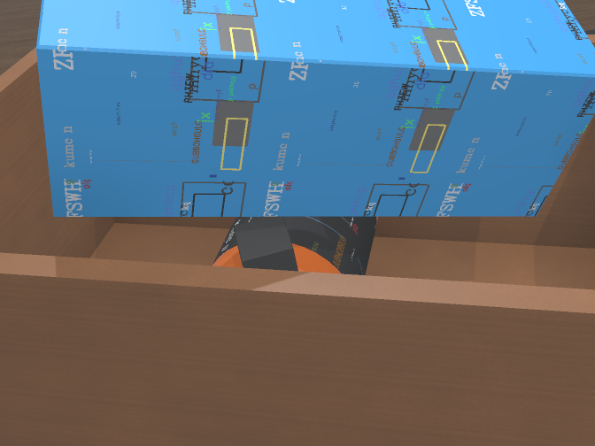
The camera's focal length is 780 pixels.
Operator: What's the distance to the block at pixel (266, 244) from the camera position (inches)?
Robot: about 11.6 inches
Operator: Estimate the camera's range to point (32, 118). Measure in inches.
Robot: about 15.2 inches
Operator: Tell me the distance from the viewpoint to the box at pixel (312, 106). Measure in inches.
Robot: about 9.9 inches
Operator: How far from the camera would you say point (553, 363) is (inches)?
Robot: about 8.5 inches
